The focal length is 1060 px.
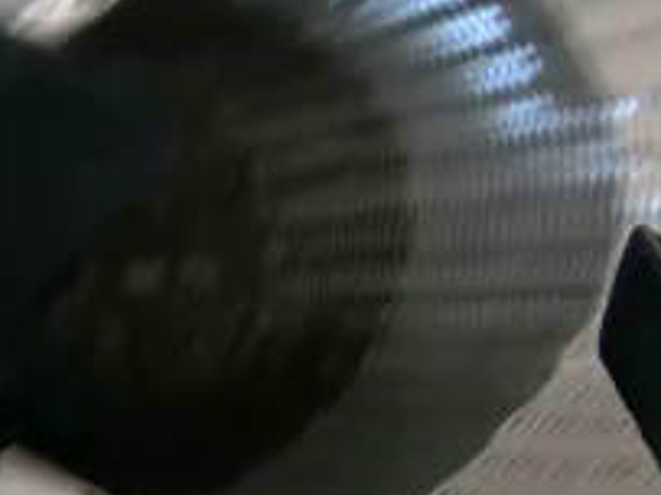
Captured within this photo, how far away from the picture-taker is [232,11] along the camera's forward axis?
68.2 centimetres

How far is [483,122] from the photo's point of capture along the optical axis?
708 millimetres

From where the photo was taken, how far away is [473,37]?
2.173 ft

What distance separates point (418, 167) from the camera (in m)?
0.752

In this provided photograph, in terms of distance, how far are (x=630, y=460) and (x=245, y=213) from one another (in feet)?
1.307

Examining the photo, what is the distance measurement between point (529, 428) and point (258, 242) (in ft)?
1.028

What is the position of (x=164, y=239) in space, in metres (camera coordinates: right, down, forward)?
(-0.126, -0.007, 0.786)

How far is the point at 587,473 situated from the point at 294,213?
0.363 meters

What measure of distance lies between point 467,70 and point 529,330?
16.8 centimetres

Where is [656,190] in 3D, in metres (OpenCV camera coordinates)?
(0.182, -0.032, 0.649)

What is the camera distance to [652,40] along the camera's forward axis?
0.615m

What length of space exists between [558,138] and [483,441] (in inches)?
8.38

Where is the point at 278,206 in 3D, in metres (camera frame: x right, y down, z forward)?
(-0.042, -0.031, 0.810)

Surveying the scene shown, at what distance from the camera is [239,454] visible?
27.45 inches

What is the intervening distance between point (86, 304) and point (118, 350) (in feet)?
0.136

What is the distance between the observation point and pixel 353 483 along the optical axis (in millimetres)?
584

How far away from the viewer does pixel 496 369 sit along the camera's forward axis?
0.630m

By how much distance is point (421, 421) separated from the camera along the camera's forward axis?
0.616m
